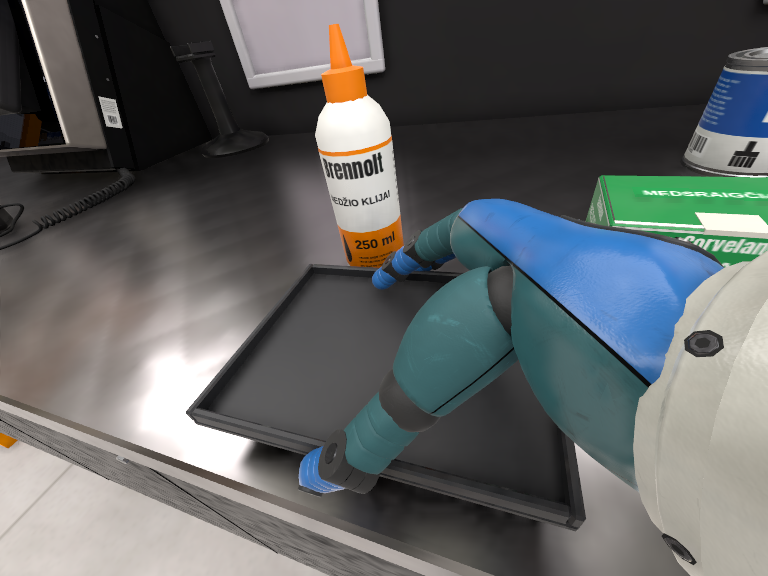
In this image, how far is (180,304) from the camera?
28.0 cm

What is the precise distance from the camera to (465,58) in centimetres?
57.7

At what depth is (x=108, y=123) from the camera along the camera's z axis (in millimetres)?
623

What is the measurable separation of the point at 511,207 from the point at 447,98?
0.634 meters

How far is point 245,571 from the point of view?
840 mm

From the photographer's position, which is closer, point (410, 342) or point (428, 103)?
point (410, 342)

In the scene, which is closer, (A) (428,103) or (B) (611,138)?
(B) (611,138)

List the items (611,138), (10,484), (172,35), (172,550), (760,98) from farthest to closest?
1. (10,484)
2. (172,550)
3. (172,35)
4. (611,138)
5. (760,98)

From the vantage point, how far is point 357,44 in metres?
0.608

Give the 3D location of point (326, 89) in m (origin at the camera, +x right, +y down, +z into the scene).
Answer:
(-0.036, -0.123, 0.194)

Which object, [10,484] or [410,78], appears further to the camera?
[10,484]

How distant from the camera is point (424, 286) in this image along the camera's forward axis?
21.6cm

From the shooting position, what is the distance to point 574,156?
0.420 m

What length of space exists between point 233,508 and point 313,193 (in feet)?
1.581

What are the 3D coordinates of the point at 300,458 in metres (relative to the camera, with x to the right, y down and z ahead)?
(-0.043, 0.088, 0.161)

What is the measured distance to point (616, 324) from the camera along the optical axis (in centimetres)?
5.4

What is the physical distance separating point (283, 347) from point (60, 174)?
993mm

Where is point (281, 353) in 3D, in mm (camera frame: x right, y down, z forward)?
(-60, 39, 184)

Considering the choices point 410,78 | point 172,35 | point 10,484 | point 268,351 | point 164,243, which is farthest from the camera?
point 10,484

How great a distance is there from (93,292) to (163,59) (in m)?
0.690

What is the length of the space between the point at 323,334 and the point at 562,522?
0.140 m

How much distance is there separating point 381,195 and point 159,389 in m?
0.200

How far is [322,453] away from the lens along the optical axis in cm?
11.5
